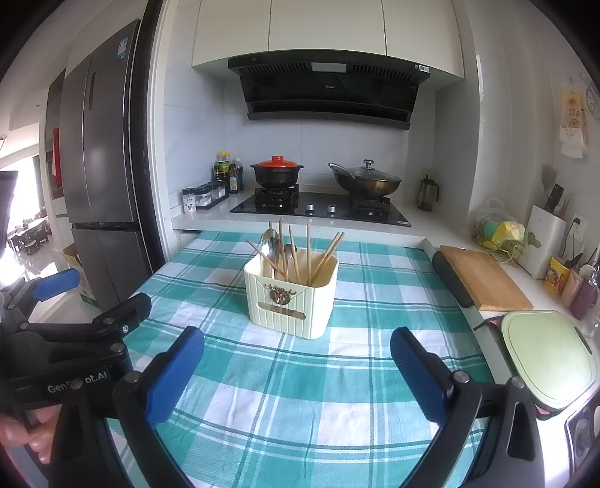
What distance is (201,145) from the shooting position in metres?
1.02

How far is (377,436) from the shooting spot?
24.9 centimetres

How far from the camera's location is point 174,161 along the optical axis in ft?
2.72

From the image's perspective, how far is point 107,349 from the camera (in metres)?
0.07

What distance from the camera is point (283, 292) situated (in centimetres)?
39.2

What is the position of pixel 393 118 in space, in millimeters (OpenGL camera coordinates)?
(513, 745, -976)

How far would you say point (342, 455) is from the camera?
227mm

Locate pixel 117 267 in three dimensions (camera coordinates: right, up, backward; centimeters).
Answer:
(-101.3, -4.4, -102.2)

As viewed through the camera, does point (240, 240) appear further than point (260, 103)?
No

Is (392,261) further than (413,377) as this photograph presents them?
Yes

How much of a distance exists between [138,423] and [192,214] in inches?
39.56

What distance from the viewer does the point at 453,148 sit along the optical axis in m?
0.83

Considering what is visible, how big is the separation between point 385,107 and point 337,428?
1.27 meters

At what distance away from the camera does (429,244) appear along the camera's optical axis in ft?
2.35

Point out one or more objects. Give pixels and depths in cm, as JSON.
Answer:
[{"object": "desk", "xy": [300, 413], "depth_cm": 29.2}, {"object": "cream holder", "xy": [289, 304], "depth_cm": 40.3}, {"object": "utensils", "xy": [289, 255], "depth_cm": 48.3}]

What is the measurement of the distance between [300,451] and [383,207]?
0.96 metres

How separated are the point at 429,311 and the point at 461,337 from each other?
11.3 centimetres

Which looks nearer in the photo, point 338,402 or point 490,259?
point 338,402
